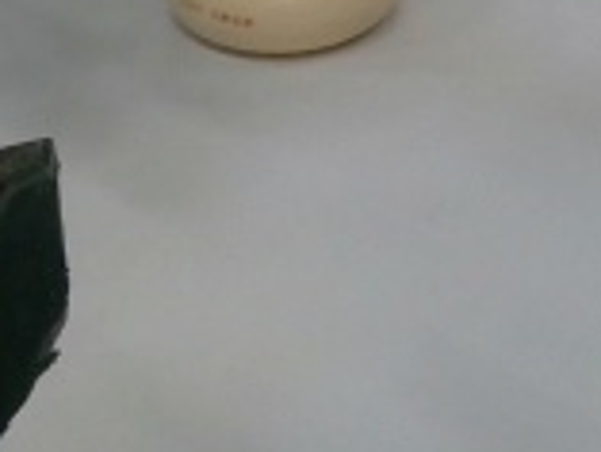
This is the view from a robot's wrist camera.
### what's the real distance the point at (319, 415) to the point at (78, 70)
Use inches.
7.6

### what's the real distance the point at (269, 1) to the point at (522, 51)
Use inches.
4.2

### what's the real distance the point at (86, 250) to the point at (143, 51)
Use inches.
4.7

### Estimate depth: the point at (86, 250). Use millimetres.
261

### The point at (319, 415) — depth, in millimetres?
213

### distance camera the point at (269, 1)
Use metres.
0.319

